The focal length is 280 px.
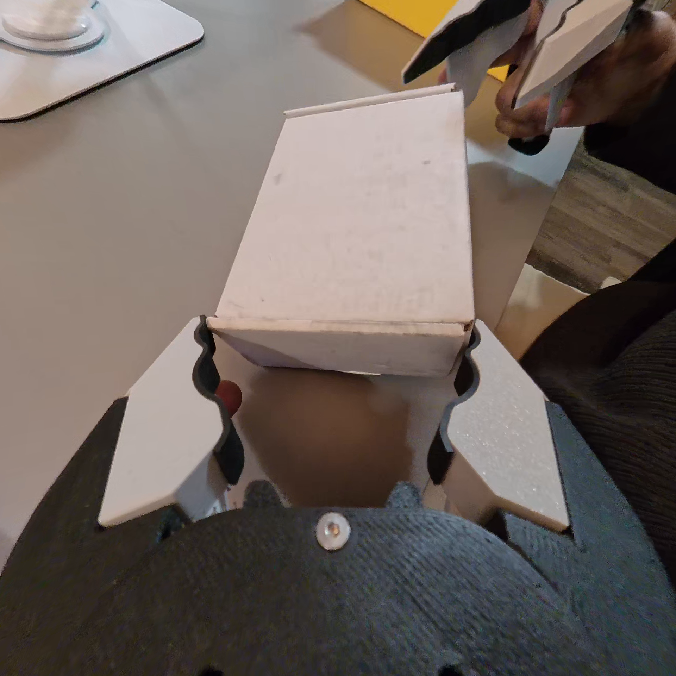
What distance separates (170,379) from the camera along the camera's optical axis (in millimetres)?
89

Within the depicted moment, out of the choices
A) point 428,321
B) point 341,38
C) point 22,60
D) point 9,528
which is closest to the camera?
point 428,321

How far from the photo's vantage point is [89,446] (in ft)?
0.23

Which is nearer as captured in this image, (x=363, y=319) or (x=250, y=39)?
(x=363, y=319)

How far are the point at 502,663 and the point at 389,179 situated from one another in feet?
0.51

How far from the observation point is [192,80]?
10.33 inches

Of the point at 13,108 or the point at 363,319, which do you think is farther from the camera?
the point at 13,108

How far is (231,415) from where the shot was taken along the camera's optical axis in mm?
151

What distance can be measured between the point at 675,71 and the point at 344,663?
0.40m

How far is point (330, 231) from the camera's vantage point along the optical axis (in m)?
0.13

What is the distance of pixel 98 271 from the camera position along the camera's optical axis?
176 millimetres

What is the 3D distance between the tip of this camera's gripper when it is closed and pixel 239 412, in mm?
77

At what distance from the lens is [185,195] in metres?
0.21

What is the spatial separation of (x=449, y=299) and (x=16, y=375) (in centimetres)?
21.3

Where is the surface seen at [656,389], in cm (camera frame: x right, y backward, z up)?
(21.1, -18.9, -3.4)

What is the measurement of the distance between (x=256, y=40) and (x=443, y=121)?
296 mm

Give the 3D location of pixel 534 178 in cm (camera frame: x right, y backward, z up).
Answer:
(19.1, -27.6, 15.5)

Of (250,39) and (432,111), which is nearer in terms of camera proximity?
(432,111)

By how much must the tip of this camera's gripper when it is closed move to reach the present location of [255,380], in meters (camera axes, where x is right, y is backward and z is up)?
(-0.047, -0.010, -0.039)

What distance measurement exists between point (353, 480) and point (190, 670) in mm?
120

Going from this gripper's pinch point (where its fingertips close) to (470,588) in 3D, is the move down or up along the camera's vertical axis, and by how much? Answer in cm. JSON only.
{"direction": "down", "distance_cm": 5.3}

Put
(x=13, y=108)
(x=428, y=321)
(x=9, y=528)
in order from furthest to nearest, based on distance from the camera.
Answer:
1. (x=13, y=108)
2. (x=9, y=528)
3. (x=428, y=321)

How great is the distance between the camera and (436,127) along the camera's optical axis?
0.477 feet

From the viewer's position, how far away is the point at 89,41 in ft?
0.82

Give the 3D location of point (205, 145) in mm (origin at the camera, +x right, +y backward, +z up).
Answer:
(-108, -232, 157)

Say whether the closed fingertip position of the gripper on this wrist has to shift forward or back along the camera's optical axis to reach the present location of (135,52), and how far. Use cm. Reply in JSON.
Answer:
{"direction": "forward", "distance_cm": 10.8}

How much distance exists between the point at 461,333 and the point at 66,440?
0.613 feet
